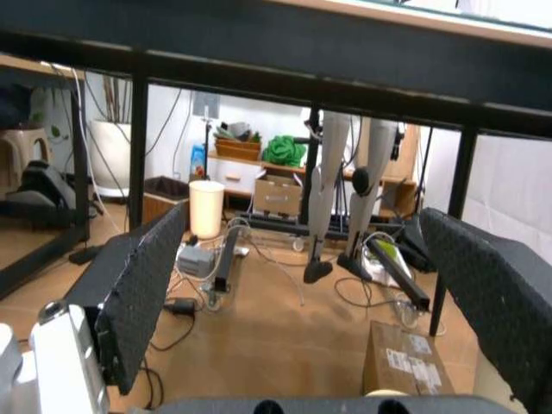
Can you estimate how far the spot at pixel (110, 194) is from the spot at pixel (177, 153) (meters)?
=> around 0.66 metres
Give me the direct distance from the spot at pixel (515, 175) to the spot at pixel (241, 28). In meters, please.
=> around 1.83 metres
The spot at pixel (403, 182) or the spot at pixel (158, 294): which one is farther away from the camera?
=> the spot at pixel (403, 182)
Which is farther out, the spot at pixel (110, 194) or the spot at pixel (515, 175)?
=> the spot at pixel (110, 194)
From this vantage point, how far off is the spot at pixel (177, 153) (meters)?
=> around 2.70 metres
Can you tell how far the spot at pixel (241, 28) is from the camera (meters)?
=> around 0.24 metres
Could you tell me how far apart the spot at pixel (105, 116) and the spot at pixel (403, 182) really are (meters)?
=> around 2.81 metres
What is the distance between the camera and the spot at pixel (105, 116) (meters)?
=> around 2.64 metres
